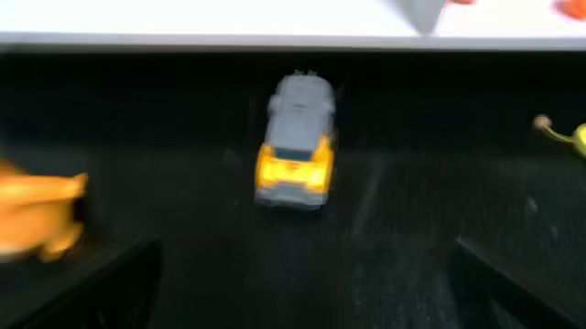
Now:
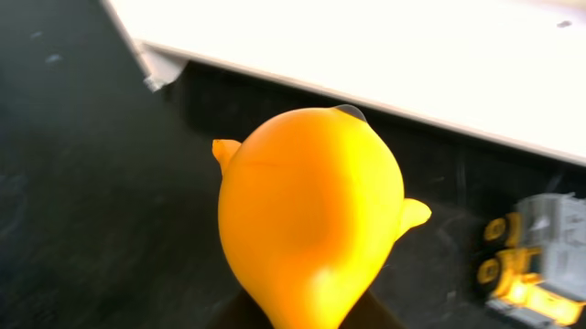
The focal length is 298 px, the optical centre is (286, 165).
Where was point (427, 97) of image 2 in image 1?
[164, 22]
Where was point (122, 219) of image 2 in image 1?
out of view
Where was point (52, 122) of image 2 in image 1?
out of view
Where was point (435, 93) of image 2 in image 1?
[173, 19]
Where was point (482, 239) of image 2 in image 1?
hidden
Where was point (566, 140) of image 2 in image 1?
[283, 29]
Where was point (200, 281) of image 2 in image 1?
out of view
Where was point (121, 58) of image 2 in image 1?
out of view
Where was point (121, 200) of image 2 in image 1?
out of view
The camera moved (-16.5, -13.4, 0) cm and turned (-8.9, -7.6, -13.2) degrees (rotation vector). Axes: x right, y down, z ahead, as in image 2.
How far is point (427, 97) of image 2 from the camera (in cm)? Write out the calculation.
Same point in image 1: (164, 22)
Lens distortion: small
Without the rotation = (164, 22) rotated by (8.9, 7.6, 13.2) degrees = (241, -55)
Parallax in x = 241 − 427 = -186 px
Pixels from centre = 241 − 286 = -45 px
Depth = (focal length × move right − pixels from centre × move ahead) / parallax = (298 × (-16.5) − (-45) × 0) / (-186) = (-4917 − 0) / (-186) = -4917 / (-186) = 26.4 cm
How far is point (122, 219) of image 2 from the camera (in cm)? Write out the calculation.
Same point in image 1: out of view, so can't triangulate
Depth ≈ 31.2 cm
